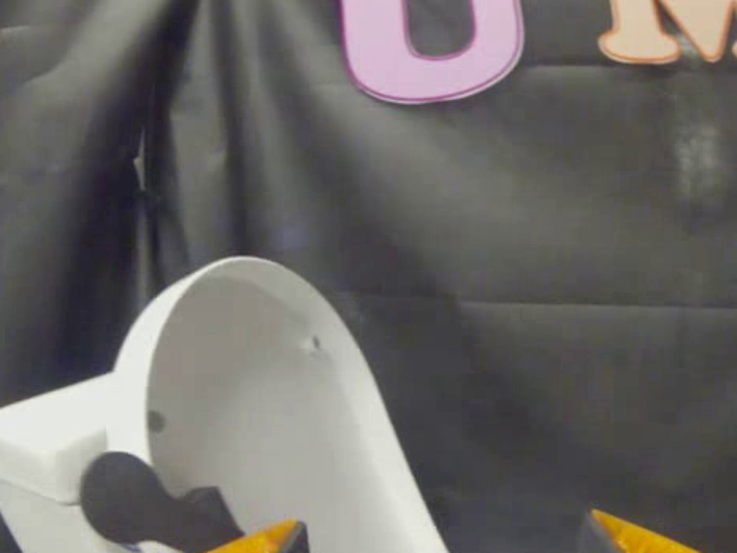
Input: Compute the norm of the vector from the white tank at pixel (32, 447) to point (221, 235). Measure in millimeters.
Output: 619 mm.
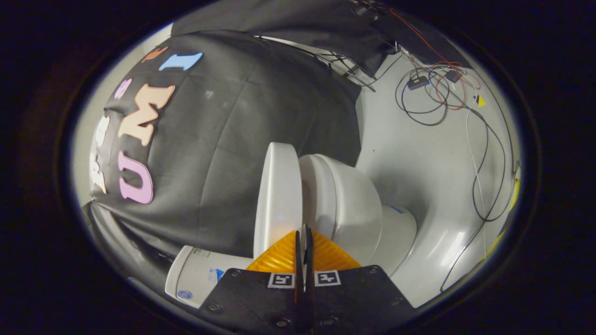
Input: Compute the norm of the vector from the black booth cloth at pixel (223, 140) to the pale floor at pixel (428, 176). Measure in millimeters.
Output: 824 mm.
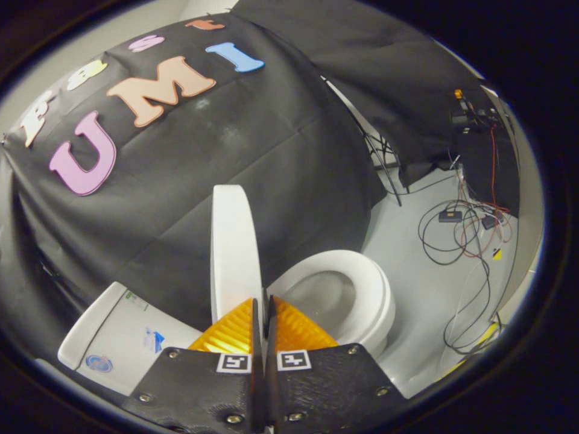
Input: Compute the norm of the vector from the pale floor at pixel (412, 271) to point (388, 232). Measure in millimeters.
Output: 324 mm.
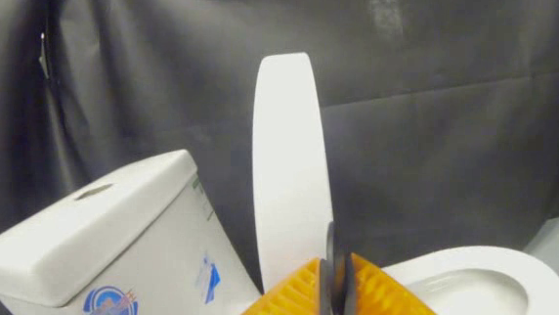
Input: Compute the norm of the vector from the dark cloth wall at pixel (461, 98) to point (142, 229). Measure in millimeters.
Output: 721 mm.
